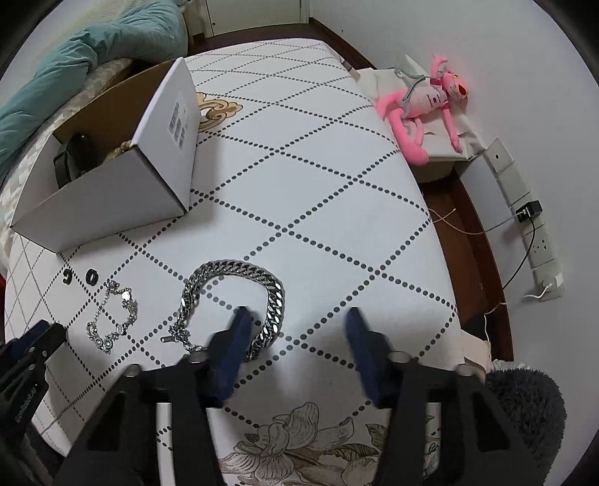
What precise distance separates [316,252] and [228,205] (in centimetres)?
6.8

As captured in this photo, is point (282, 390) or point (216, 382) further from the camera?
point (282, 390)

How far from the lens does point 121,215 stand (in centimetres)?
12.5

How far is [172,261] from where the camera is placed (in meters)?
0.14

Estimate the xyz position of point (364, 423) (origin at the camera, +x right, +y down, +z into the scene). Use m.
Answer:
(0.039, 0.100, 0.105)

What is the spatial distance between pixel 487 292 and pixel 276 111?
76.5cm

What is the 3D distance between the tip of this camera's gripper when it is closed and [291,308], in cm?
0.7

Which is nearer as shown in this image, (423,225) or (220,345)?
(220,345)

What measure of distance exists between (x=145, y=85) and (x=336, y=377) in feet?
0.89

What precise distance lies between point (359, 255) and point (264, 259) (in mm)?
58

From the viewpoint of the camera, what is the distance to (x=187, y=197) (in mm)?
146

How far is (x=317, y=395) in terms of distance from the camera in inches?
4.41

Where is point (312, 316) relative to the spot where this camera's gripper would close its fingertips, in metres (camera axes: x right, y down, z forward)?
(0.007, -0.001, -0.002)

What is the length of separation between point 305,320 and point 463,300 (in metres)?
0.67

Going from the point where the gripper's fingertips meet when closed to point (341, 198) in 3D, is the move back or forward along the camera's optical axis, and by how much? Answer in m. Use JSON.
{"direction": "forward", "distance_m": 0.022}

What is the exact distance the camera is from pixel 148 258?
0.14 meters

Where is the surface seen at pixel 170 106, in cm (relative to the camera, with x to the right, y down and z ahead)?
(-8.4, -9.7, 11.2)

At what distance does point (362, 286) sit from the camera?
5.19 inches

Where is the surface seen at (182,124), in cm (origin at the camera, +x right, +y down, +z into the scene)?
(-8.5, -9.5, 13.5)

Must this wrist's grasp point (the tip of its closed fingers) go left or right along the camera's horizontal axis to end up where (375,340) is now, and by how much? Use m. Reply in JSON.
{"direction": "right", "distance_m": 0.031}

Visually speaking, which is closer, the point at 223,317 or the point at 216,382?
the point at 216,382

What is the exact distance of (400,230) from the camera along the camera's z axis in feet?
0.47

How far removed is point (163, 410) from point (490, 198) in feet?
2.61

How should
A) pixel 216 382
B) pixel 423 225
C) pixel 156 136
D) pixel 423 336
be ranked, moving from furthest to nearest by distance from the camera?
pixel 423 225 → pixel 423 336 → pixel 156 136 → pixel 216 382

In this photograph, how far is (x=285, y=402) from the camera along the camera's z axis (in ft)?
0.36

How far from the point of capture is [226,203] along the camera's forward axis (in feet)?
0.49

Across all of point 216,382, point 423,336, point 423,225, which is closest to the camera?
point 216,382
